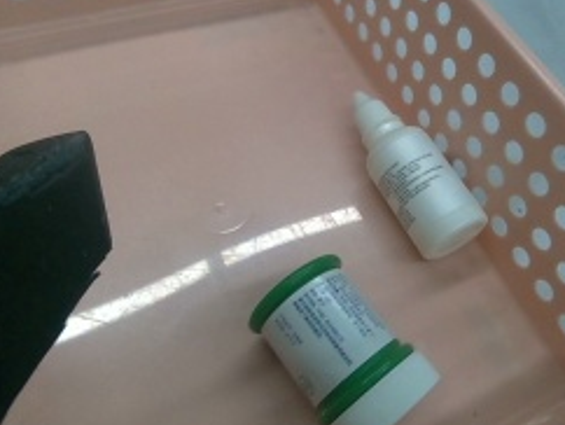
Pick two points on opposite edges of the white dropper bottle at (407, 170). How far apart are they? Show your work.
Actual size ≈ 2.9 cm
Endpoints: (381, 191), (437, 149)
Size in the image = √((437 − 381)² + (191 − 149)²) = 70 px
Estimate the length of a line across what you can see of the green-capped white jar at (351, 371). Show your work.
Actual size ≈ 5.4 cm
Endpoints: (275, 285), (396, 421)
Size in the image = √((396 − 275)² + (421 − 285)²) = 182 px
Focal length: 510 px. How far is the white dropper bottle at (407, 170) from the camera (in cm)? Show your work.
Distance = focal length × actual size ÷ size in the image = 510 × 2.9 ÷ 70 = 21.1 cm
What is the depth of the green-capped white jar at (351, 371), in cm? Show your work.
Distance = focal length × actual size ÷ size in the image = 510 × 5.4 ÷ 182 = 15.1 cm
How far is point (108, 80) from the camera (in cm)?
24.4
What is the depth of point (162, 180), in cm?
21.8
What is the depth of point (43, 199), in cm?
6.7
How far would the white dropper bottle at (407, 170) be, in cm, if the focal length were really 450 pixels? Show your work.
Distance = focal length × actual size ÷ size in the image = 450 × 2.9 ÷ 70 = 18.6 cm
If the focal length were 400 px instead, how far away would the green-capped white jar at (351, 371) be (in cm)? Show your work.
Distance = focal length × actual size ÷ size in the image = 400 × 5.4 ÷ 182 = 11.9 cm
